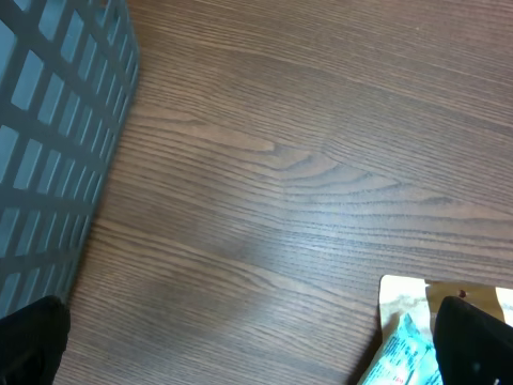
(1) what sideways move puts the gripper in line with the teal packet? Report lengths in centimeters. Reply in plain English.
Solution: My estimate is 13.8 cm right.
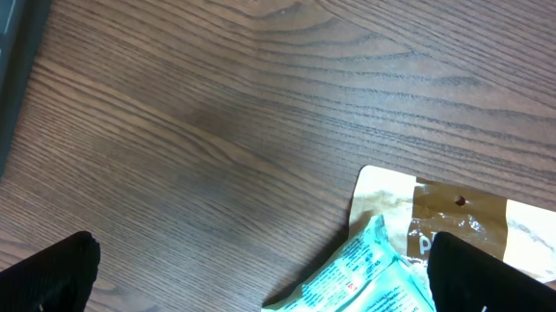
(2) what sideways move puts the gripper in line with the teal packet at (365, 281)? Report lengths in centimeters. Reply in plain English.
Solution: My estimate is 7.8 cm right.
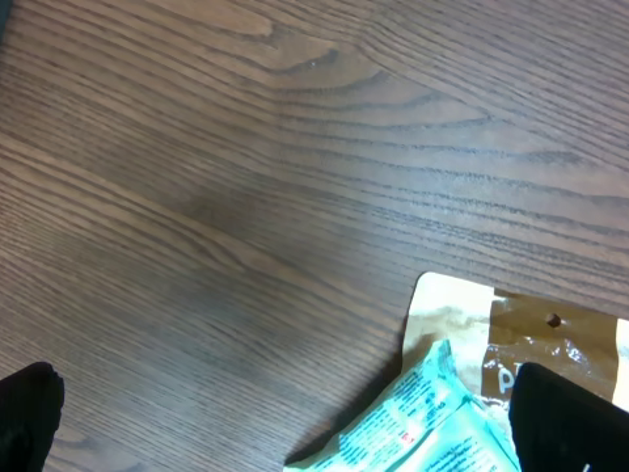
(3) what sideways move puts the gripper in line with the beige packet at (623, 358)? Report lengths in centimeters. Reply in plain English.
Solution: My estimate is 19.5 cm right.
